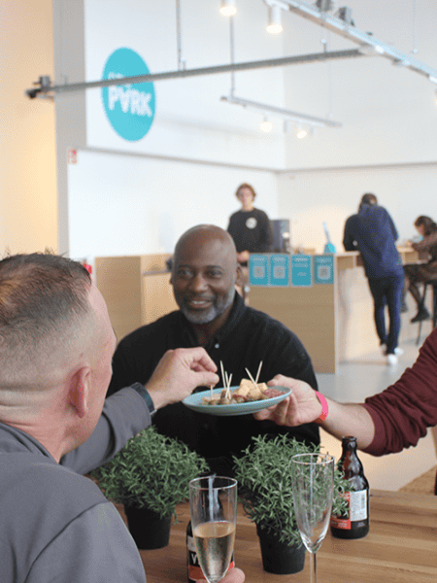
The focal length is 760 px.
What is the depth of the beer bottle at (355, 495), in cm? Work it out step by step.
Endpoints: (350, 436), (349, 538)
Real size ≈ 20.1 cm
Size in the image = √((350 − 349)² + (538 − 436)²) = 102 px
Distance from the camera = focal length × real size / size in the image = 760 × 20.1 / 102 = 149.8 cm
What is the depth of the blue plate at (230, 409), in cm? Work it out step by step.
Endpoints: (181, 401), (287, 397)
Real size ≈ 24.4 cm
Size in the image = √((287 − 181)² + (401 − 397)²) = 106 px
Distance from the camera = focal length × real size / size in the image = 760 × 24.4 / 106 = 174.9 cm
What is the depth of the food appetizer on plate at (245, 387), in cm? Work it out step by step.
Endpoints: (202, 403), (284, 392)
Real size ≈ 20.3 cm
Size in the image = √((284 − 202)² + (403 − 392)²) = 83 px
Distance from the camera = focal length × real size / size in the image = 760 × 20.3 / 83 = 185.9 cm
